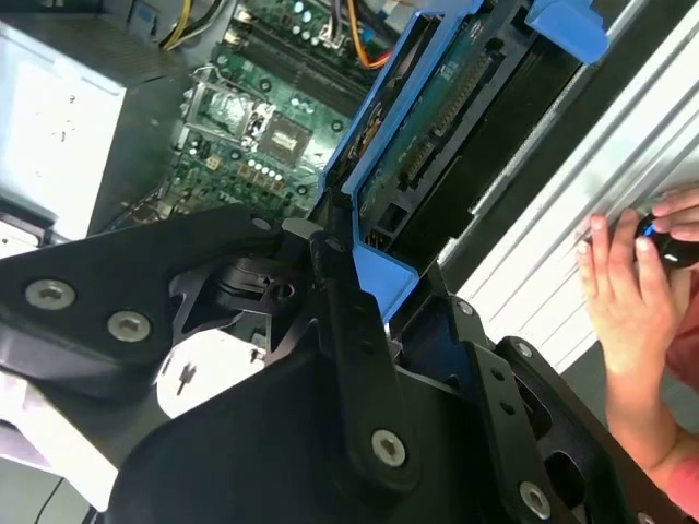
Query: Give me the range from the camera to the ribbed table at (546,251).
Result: I'd estimate 0.490 meters.
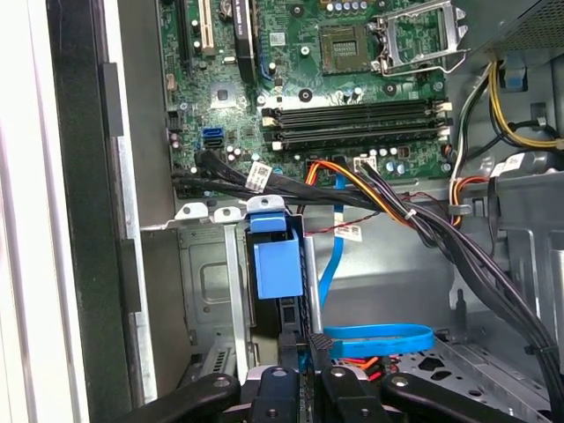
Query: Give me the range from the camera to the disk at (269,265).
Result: I'd estimate 0.163 meters.
